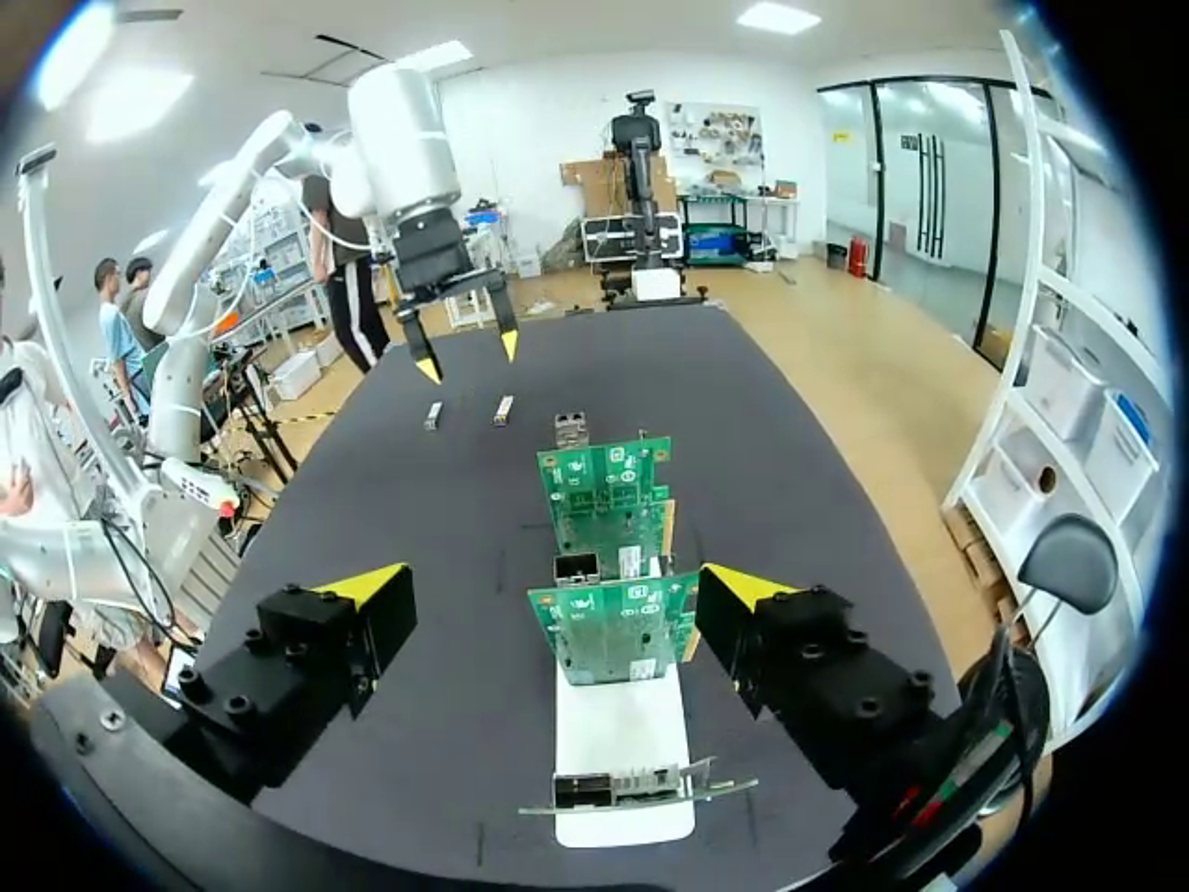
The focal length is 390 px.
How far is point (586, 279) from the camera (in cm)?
326.6
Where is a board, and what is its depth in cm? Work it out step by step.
Position in the image: (604, 497)
Opposite edges: (552, 518), (665, 504)
Span in pixels = √((665 − 552)² + (518 − 504)²) = 114 px
True span ≈ 6.2 cm
Distance from the camera = focal length × true span ÷ span in pixels = 390 × 6.2 ÷ 114 = 21.2 cm
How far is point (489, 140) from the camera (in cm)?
295.5
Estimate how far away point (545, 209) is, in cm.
341.1
